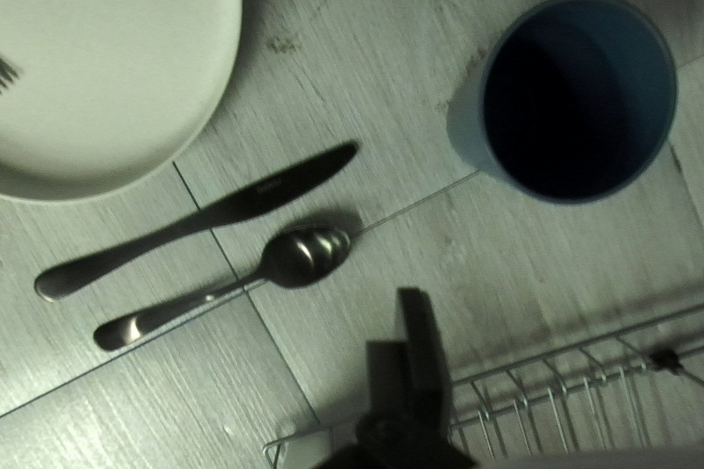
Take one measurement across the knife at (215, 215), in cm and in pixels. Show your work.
Physical size ≈ 23.7 cm
Opposite edges: (37, 292), (351, 158)
Apparent size = √((351 − 37)² + (292 − 158)²) = 341 px
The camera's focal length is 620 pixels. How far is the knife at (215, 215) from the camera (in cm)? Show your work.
Depth = focal length × physical size / apparent size = 620 × 23.7 / 341 = 43.1 cm
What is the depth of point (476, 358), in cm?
45.3
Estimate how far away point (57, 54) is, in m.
0.40
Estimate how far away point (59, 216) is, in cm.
42.5
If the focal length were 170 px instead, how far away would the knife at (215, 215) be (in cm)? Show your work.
Depth = focal length × physical size / apparent size = 170 × 23.7 / 341 = 11.8 cm
